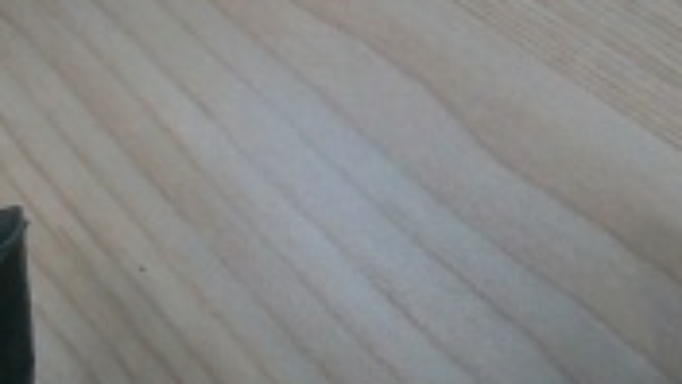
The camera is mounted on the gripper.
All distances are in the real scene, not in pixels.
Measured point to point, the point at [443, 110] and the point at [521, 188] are 1.8 cm apart.
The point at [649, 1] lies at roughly 14.6 cm from the camera.
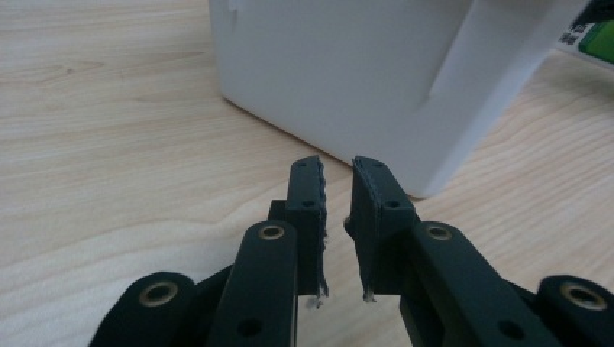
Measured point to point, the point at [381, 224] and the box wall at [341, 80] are 9.8 cm apart.
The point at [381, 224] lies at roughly 7.7 cm from the camera.
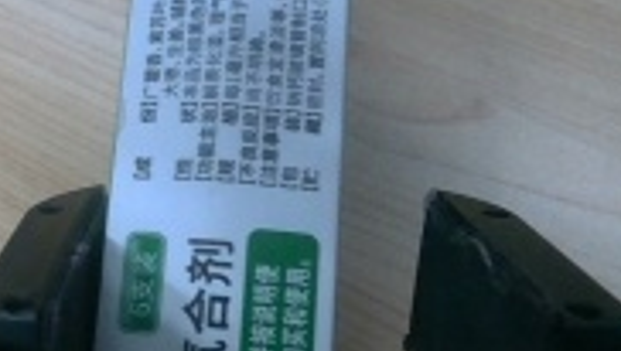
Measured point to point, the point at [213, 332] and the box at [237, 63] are 3.2 cm apart.
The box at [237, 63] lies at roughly 8.9 cm from the camera.
